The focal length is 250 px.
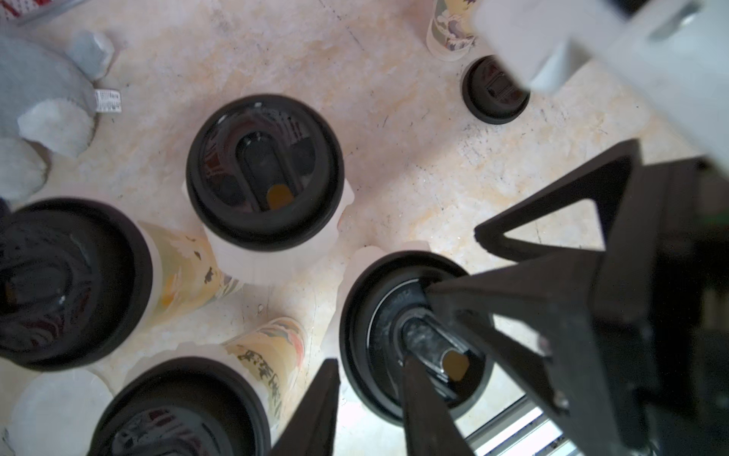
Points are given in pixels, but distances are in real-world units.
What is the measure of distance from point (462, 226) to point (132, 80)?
471 mm

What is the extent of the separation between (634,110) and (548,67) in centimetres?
45.9

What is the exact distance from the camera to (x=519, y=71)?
67 mm

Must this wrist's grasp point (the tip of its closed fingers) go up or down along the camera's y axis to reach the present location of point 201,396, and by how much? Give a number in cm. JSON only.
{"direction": "down", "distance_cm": 3.1}

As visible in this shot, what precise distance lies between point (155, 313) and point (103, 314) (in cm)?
3.0

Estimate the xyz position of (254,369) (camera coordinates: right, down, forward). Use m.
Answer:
(-0.073, 0.087, 0.164)

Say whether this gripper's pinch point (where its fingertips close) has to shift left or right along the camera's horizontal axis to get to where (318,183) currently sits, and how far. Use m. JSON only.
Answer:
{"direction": "left", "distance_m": 0.027}

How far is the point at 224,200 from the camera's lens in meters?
0.133

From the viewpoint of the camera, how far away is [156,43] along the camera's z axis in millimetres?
346

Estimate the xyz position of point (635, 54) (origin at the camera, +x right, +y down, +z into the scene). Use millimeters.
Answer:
(52, -31, 50)

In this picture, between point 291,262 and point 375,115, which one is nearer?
point 291,262

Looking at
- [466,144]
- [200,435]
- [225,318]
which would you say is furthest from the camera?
[466,144]

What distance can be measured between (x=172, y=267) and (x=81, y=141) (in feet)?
0.947

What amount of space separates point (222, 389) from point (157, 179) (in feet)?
0.985

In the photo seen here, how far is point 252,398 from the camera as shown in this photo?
5.53 inches

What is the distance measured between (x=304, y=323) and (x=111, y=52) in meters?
0.399

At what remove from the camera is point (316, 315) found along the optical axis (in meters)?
0.313

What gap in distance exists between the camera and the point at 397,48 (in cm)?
35.8

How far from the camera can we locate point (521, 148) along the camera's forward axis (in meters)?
0.347

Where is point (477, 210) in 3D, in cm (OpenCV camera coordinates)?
(14.3, -1.8, 33.5)

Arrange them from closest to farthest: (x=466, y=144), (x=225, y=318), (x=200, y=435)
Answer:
(x=200, y=435), (x=225, y=318), (x=466, y=144)

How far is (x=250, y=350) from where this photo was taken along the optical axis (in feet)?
0.598

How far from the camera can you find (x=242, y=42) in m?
0.351

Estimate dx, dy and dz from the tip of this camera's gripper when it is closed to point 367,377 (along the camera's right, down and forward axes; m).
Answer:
(0.000, 0.023, 0.036)

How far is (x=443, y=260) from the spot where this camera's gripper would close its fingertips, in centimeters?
7.4

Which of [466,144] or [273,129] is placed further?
[466,144]
